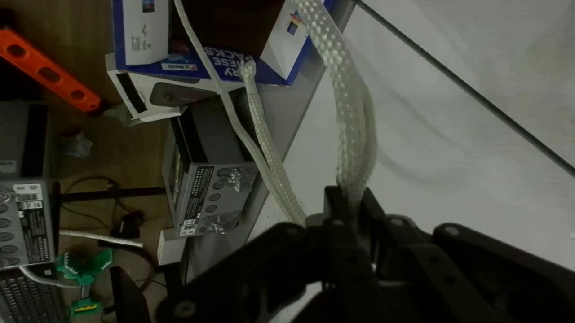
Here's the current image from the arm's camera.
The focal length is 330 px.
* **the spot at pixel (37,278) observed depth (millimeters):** 914
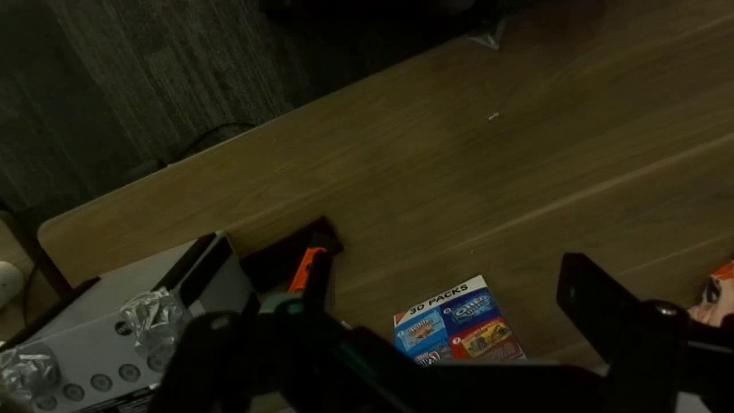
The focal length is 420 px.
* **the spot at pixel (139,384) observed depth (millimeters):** 497
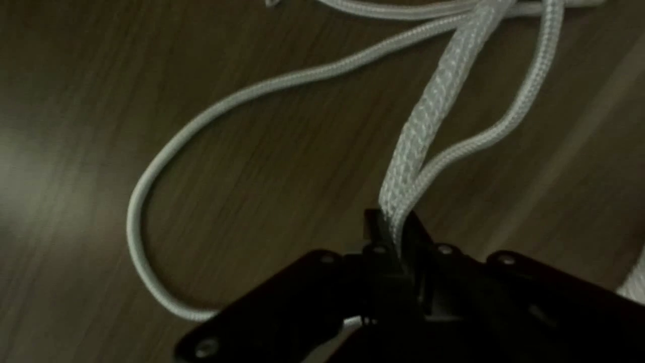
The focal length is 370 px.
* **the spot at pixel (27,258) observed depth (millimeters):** 215
